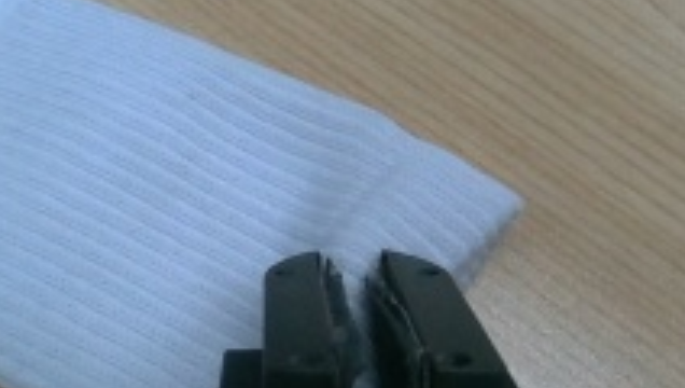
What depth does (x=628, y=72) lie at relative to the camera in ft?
0.463

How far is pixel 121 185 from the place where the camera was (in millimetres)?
125

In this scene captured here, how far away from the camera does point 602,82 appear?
140 millimetres

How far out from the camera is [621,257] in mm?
126

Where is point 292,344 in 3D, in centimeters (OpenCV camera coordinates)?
(-0.6, 1.7, 7.7)

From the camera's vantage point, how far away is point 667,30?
0.477 ft

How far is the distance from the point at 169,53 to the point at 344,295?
0.225 ft

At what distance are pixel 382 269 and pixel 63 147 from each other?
6.8cm

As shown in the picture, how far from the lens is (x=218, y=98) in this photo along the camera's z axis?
13.0cm

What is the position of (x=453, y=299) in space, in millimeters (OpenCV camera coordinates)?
(14, 13, 87)

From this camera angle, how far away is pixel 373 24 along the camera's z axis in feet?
0.469

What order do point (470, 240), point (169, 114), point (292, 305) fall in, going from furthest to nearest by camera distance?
point (169, 114) → point (470, 240) → point (292, 305)

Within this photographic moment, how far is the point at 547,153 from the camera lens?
0.133m

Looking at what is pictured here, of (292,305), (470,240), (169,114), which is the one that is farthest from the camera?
(169,114)

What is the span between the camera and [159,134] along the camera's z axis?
12.7cm

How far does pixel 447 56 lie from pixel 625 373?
0.218ft

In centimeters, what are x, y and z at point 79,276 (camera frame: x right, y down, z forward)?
(-4.6, 1.4, 11.9)

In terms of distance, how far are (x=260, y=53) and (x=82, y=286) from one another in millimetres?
56

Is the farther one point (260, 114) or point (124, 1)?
point (124, 1)

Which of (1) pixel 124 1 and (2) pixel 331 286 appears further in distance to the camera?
(1) pixel 124 1
